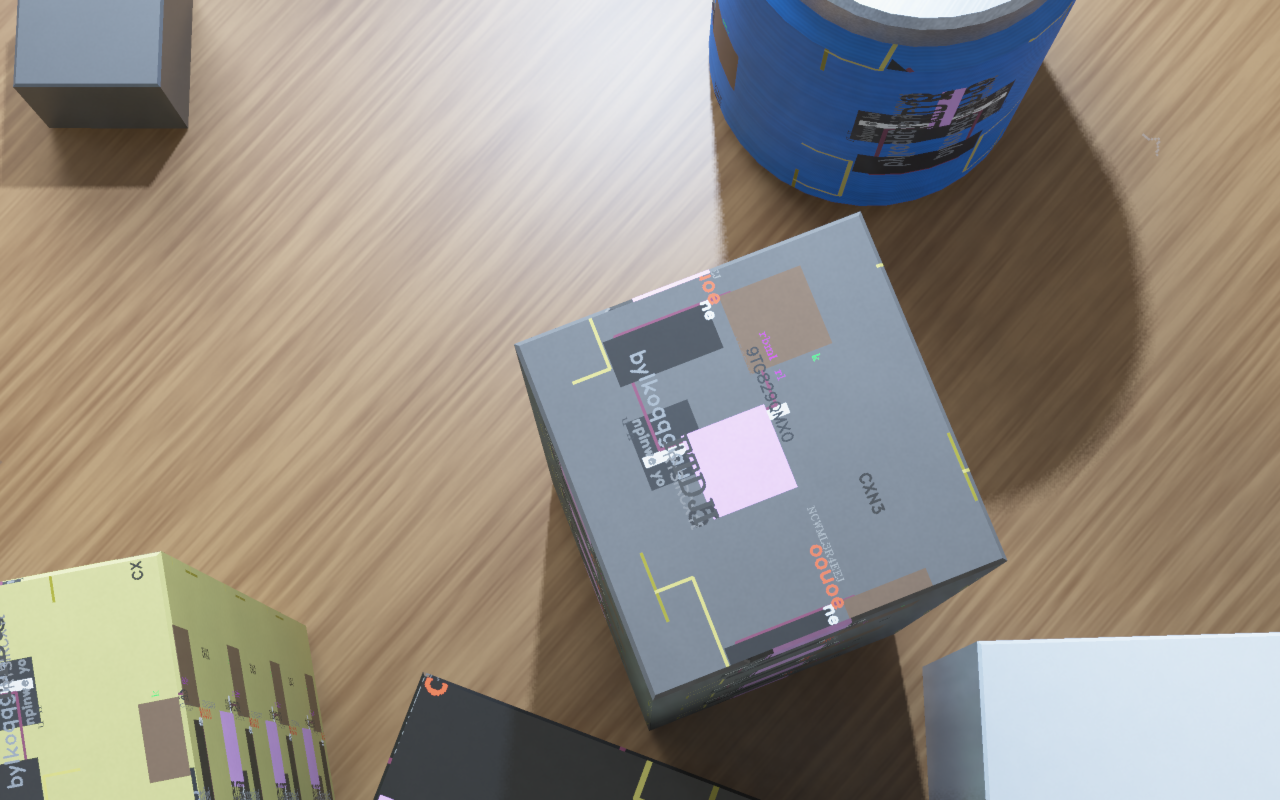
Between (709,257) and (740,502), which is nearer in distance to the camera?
(740,502)

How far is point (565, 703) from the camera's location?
0.593 m

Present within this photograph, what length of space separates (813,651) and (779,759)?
0.115 m

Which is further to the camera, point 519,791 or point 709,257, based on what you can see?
point 709,257

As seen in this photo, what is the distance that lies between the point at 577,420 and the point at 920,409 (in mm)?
63

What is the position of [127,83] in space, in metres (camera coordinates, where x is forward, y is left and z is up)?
(0.583, 0.132, 0.081)

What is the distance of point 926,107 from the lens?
524mm

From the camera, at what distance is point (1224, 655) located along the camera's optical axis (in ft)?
1.626

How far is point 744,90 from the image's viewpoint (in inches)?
22.49

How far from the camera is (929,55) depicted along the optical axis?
496 mm

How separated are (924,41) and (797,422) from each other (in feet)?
0.372

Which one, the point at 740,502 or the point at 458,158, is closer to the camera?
the point at 740,502

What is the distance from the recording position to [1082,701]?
1.621 ft

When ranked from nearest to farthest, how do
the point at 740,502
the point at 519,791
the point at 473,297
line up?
the point at 740,502
the point at 519,791
the point at 473,297

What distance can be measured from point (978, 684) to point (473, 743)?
0.376 ft

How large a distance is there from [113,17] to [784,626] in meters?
0.277

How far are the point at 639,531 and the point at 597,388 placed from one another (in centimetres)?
2.8

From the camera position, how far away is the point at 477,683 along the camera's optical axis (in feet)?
1.949

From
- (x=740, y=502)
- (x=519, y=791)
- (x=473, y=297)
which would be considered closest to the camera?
(x=740, y=502)

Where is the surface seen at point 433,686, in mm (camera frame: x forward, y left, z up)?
(518, 47, -65)

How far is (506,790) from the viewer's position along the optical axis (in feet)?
1.685

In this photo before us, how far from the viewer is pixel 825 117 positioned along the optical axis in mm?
543

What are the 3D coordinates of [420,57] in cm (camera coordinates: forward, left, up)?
(62.4, 6.0, 9.4)
